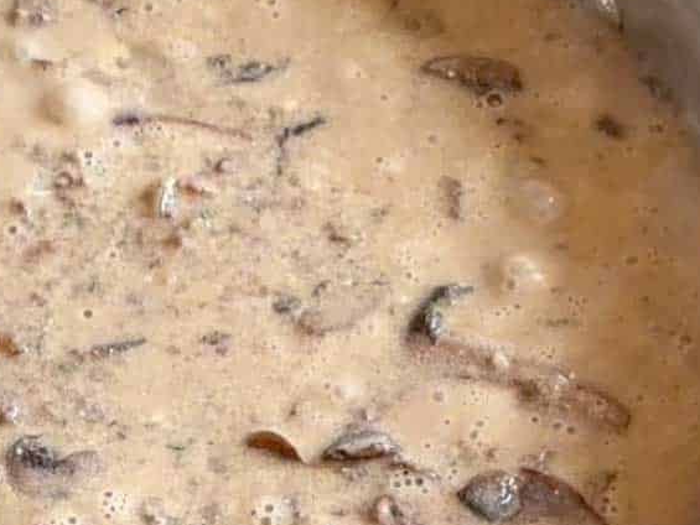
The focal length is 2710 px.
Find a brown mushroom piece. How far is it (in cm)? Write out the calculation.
Location: (508, 365)
Endpoints: (410, 318), (627, 425)
Size in the image = sqrt((627 - 410)**2 + (425 - 318)**2) = 242 px
Real size ~ 4.8 cm
Distance = focal length * real size / size in the image = 2710 * 4.8 / 242 = 53.8 cm
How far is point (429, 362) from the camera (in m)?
0.539
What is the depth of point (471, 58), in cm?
58.4
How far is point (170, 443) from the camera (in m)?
0.530
